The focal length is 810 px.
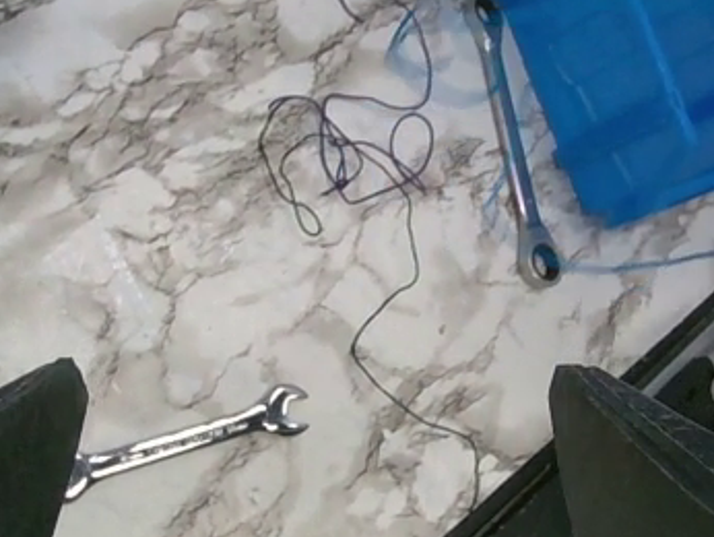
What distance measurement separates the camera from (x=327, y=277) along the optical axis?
49.1 cm

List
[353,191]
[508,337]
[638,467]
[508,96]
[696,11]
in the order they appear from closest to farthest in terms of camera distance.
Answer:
[638,467], [353,191], [508,337], [508,96], [696,11]

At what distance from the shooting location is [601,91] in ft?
1.95

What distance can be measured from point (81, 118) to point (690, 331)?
1.682 ft

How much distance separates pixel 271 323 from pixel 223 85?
14.6 centimetres

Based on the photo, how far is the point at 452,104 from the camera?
1.939 feet

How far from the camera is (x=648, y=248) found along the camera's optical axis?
0.68m

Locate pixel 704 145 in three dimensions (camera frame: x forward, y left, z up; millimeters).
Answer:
(678, -292, 103)

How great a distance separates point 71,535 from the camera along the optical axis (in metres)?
0.37

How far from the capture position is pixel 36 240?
0.40m

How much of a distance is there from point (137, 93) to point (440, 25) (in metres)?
0.25

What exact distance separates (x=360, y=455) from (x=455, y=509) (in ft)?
0.25

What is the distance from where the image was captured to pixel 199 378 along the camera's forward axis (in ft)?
1.41

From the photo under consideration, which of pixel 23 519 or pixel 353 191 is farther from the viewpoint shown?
pixel 353 191

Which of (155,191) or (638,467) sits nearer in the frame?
(638,467)

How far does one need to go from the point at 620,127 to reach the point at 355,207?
0.21 m

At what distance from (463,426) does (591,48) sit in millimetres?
291

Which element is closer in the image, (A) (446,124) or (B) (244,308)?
(B) (244,308)

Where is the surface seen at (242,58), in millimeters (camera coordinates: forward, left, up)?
(498, 70, 128)

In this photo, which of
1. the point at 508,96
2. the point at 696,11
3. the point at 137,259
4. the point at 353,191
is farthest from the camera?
the point at 696,11

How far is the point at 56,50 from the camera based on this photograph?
1.419 feet

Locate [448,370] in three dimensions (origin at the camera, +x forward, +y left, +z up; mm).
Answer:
(525, -60, -66)

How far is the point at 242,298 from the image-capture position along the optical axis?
45.6 centimetres
